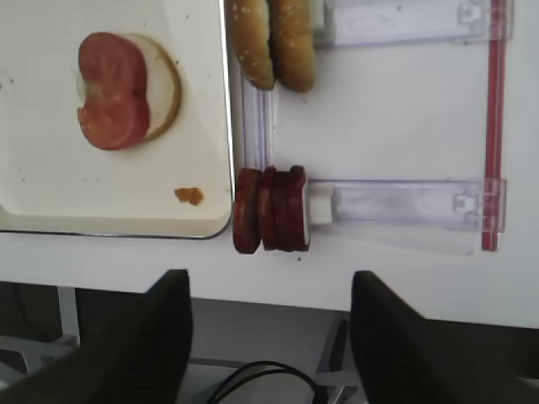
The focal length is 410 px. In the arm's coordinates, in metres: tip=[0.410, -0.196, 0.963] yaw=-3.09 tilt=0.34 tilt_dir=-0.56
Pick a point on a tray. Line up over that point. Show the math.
Tray: at (62, 185)
Going straight down, the gripper lands at: (343, 176)
Gap right in the image ≈ -0.250 m
Gap up in the image ≈ -0.019 m
Image right, in the arm's axes = (cos(yaw), sin(yaw)) = (cos(-3.09), sin(-3.09)) = (-0.999, -0.052)
Image up, in the arm's axes = (-sin(yaw), cos(yaw)) = (0.052, -0.999)
Move = gap right × image right + gap up × image up = -0.250 × (-0.999, -0.052) + (-0.019) × (0.052, -0.999) = (0.249, 0.032) m
New position = tip + move = (0.410, -0.196) + (0.249, 0.032) = (0.659, -0.164) m
Length of the move = √(0.249² + 0.032²) = 0.251 m
Lined up to begin with (within 0.02 m)? 0.251 ≥ 0.02, so no
